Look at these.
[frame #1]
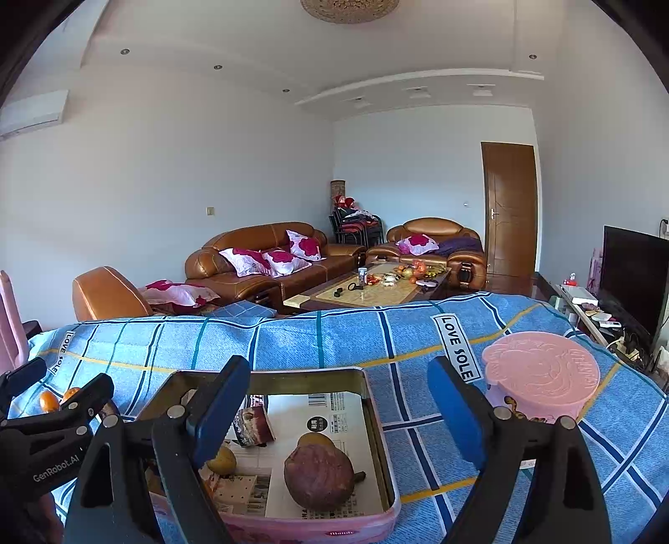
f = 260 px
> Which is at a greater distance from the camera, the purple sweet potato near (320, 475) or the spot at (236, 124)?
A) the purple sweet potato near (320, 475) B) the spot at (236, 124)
B)
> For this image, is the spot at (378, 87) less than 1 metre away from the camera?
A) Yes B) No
B)
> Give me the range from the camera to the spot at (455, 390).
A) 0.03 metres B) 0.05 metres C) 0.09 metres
C)
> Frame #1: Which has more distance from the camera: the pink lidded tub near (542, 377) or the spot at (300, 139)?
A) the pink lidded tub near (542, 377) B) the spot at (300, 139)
B)
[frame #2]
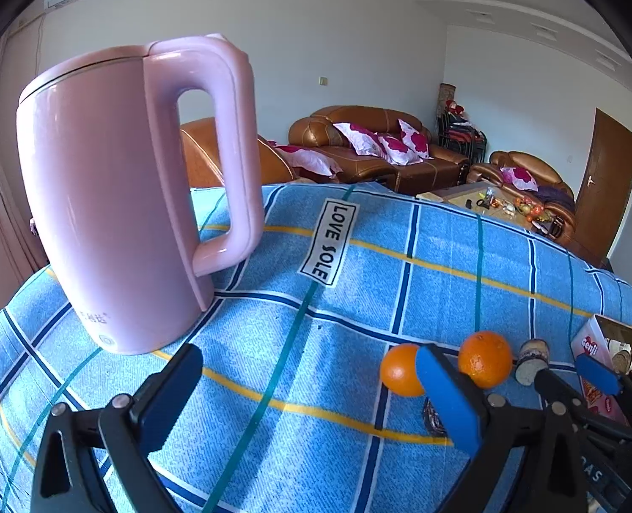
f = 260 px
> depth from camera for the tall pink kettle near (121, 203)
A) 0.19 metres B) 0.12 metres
B)
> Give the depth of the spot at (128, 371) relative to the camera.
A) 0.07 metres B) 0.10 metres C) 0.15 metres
C)
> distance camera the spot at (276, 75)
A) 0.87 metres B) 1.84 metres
B)
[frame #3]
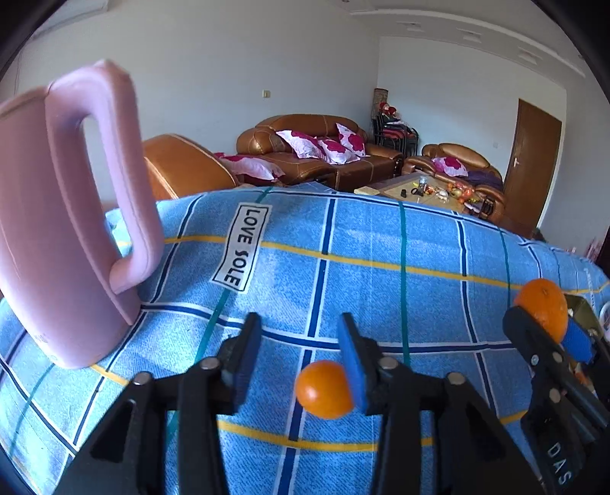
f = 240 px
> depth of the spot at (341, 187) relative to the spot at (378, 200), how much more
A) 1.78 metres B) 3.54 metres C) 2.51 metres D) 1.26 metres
A)
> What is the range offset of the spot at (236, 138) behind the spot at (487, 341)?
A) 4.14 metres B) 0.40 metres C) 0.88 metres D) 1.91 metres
D)
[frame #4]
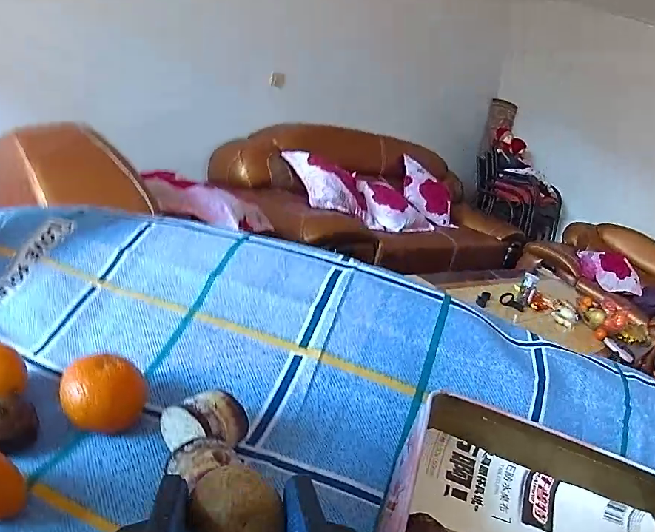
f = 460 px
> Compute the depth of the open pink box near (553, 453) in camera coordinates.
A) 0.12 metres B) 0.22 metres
B)
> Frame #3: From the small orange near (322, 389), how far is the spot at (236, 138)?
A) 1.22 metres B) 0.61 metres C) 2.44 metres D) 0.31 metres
C)
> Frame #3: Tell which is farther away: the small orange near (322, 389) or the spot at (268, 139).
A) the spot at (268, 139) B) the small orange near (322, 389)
A)
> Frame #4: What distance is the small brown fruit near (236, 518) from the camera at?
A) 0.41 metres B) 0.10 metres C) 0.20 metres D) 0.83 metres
B)
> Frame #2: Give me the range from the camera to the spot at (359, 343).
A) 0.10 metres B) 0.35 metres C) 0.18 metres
C)
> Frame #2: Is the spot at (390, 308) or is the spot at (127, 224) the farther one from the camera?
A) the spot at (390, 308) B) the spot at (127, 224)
A)
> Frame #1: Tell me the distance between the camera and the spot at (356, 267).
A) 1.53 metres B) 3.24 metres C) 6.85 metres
B)
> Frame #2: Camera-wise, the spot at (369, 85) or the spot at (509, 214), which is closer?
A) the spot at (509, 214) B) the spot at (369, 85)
A)
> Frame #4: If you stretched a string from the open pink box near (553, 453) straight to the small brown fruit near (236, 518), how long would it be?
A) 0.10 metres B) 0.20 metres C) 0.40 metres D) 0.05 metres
B)
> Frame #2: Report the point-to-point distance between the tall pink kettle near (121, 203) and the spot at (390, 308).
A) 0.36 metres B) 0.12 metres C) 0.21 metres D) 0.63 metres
C)
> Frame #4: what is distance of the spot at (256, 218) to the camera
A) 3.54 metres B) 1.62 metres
B)
